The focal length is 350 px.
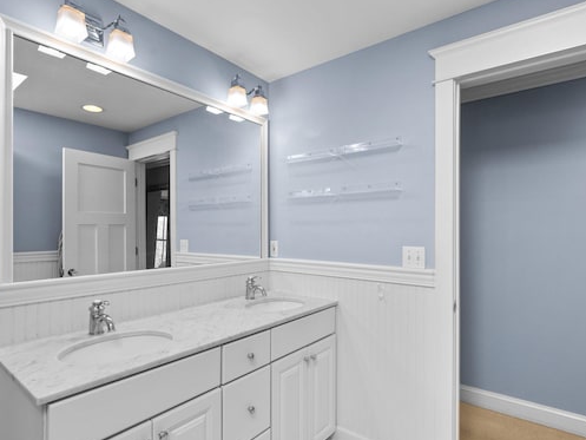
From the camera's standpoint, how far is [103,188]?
1608mm

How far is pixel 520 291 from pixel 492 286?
0.17 metres

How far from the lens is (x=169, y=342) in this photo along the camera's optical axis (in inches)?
52.3

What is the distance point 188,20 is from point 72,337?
1.63m

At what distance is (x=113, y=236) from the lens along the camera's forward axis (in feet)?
5.33

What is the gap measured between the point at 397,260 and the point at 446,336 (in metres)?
0.45

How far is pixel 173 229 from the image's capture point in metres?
1.94

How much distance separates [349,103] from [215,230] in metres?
1.15

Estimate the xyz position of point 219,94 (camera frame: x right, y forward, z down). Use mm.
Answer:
(-466, 2173, -788)

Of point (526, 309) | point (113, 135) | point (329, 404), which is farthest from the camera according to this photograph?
point (526, 309)

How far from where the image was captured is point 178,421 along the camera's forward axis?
1195 mm

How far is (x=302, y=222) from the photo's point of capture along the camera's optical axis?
7.68ft

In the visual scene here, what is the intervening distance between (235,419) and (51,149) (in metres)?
1.38

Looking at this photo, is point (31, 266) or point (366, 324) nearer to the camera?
point (31, 266)

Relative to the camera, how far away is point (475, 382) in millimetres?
2683

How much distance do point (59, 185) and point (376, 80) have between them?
1.76m

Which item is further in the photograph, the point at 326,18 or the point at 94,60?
the point at 326,18

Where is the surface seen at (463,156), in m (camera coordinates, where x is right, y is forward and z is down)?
(1.33, 2.79, -0.49)

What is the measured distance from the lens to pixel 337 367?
2.15 metres

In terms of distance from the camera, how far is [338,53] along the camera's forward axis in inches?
85.9

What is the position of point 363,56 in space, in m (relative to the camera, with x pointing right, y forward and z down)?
(0.42, 2.13, -0.99)

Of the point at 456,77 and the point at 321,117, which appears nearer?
the point at 456,77

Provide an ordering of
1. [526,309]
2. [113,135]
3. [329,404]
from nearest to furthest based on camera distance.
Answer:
[113,135]
[329,404]
[526,309]
